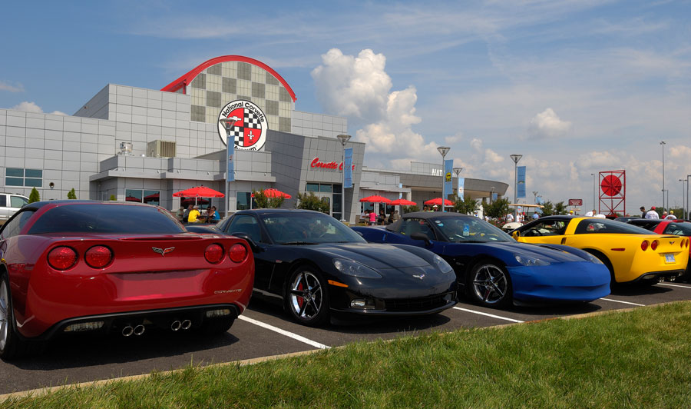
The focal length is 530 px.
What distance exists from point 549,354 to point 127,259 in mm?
3297

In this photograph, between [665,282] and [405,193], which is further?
[405,193]

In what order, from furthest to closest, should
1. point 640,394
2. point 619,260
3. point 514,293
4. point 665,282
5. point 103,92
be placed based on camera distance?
point 103,92 > point 665,282 > point 619,260 > point 514,293 > point 640,394

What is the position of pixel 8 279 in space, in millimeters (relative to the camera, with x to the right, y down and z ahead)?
(-2509, 558, 3939)

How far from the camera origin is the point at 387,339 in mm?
4828

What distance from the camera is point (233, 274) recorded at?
4293mm

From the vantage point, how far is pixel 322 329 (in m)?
5.32

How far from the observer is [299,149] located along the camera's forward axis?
124 ft

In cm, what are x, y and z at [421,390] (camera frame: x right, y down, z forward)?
(48, 117, 332)

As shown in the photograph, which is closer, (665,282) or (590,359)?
(590,359)

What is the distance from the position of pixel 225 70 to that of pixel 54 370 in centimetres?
4600

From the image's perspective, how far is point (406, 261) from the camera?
227 inches

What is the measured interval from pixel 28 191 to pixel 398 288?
40021mm

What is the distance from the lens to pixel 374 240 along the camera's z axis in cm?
870

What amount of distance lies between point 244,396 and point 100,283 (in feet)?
4.57

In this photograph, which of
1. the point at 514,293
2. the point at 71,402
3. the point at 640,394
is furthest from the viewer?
the point at 514,293

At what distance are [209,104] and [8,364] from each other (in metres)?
44.7

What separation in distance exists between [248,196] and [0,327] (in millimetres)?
35132

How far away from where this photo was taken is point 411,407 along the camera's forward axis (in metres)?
3.04

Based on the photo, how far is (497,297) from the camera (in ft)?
22.7

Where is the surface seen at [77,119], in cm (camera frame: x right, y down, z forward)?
(-2028, -643, 4006)

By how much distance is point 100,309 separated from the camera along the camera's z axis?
12.1ft

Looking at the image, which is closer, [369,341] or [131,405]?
[131,405]
